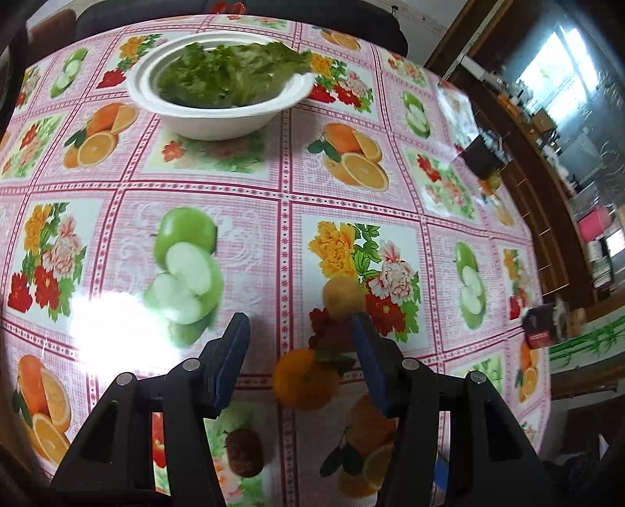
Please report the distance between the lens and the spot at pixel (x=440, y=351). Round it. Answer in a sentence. The range from the camera to the spot at pixel (x=440, y=351) is 16 centimeters.
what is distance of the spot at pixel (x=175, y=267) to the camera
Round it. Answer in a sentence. The spot at pixel (x=175, y=267) has a depth from the camera of 13 centimeters.
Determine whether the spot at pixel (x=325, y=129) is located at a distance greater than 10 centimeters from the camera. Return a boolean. true
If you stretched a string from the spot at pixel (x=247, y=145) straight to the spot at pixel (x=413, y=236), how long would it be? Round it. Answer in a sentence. The distance from the spot at pixel (x=247, y=145) to the spot at pixel (x=413, y=236) is 16 centimeters.
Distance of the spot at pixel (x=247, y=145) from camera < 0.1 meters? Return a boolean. false
